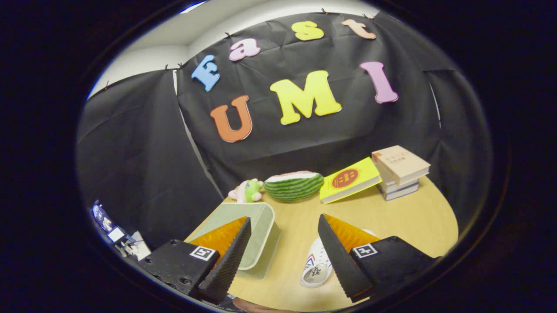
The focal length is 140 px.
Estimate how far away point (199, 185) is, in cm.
102.0
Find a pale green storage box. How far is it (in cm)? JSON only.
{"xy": [261, 243], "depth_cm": 30.7}
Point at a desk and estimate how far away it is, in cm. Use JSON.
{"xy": [391, 217], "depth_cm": 33.9}
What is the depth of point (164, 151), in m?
0.813
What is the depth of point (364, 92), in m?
0.605
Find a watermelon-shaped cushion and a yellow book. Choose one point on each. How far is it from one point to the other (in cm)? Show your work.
Watermelon-shaped cushion: pixel (293, 185), depth ≈ 60.6 cm
Yellow book: pixel (350, 179), depth ≈ 54.6 cm
Gap across the image ≈ 24.4 cm
Depth gap = 60.6 − 54.6 = 6.0 cm
Total distance = √(gap across the image² + depth gap²) = √(24.4² + 6.0²) = 25.1 cm
